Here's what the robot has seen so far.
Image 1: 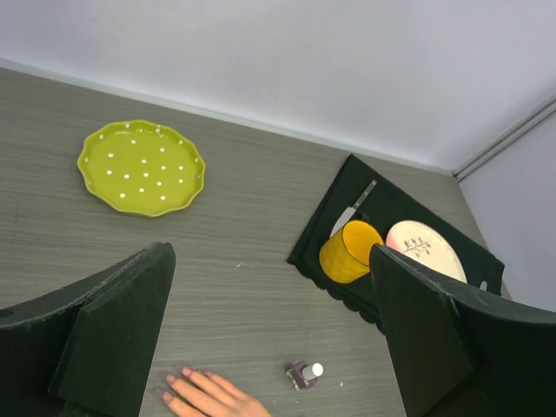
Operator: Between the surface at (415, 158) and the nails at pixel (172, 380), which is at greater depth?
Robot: surface at (415, 158)
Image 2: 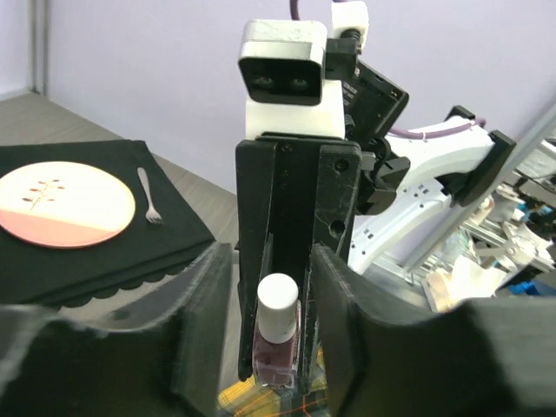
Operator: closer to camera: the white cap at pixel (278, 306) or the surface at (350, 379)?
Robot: surface at (350, 379)
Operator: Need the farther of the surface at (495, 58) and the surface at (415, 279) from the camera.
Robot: surface at (415, 279)
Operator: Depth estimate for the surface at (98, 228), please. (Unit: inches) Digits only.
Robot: 21.9
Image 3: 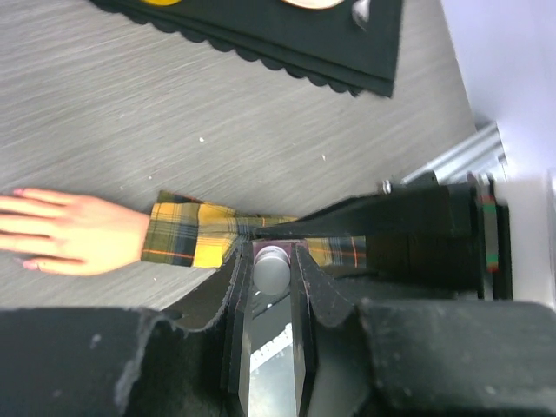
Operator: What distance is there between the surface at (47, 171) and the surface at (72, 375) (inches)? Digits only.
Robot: 16.4
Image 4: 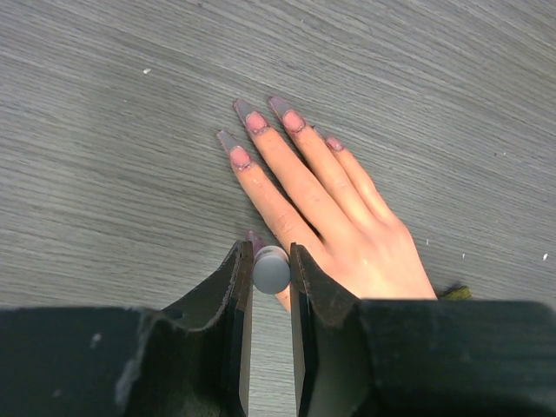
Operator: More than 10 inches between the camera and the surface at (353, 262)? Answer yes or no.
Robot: no
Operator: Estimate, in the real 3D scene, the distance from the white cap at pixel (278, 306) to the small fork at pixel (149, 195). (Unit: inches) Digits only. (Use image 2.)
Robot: 23.8
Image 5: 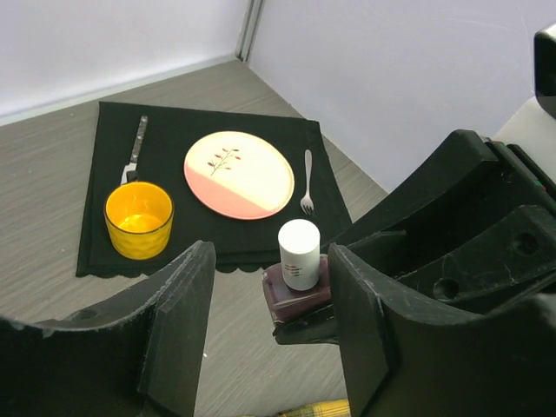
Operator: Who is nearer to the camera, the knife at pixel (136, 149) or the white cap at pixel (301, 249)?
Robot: white cap
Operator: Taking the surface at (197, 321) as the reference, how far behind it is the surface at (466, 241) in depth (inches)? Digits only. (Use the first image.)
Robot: 13.4
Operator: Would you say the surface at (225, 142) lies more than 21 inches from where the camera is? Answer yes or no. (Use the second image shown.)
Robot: yes
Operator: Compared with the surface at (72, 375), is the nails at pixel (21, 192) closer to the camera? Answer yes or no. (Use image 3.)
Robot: no
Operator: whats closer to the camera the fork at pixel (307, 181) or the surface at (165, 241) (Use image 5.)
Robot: surface at (165, 241)
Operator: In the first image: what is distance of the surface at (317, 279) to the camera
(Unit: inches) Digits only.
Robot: 23.3
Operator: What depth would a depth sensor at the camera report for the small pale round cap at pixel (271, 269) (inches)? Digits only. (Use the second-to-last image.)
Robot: 5.5
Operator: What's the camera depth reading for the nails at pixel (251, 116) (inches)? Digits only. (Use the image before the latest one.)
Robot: 7.1
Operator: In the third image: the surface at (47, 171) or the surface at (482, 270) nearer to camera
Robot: surface at (482, 270)
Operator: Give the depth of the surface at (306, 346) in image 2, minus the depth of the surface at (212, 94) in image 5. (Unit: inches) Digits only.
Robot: -24.0
